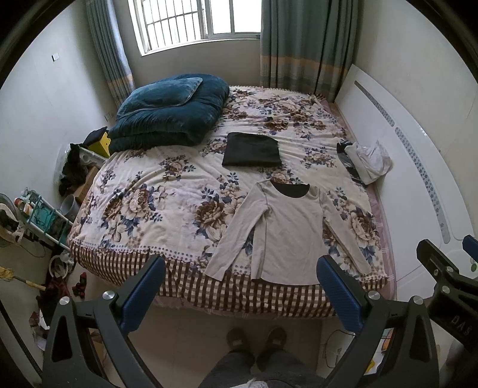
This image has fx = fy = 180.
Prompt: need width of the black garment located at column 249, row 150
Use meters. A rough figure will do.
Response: ~0.29 meters

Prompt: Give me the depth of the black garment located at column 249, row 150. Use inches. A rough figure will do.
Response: ~38 inches

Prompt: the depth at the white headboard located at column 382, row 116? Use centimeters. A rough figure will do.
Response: ~80 centimeters

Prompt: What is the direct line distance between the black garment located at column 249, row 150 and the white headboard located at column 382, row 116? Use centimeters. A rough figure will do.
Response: ~90 centimeters

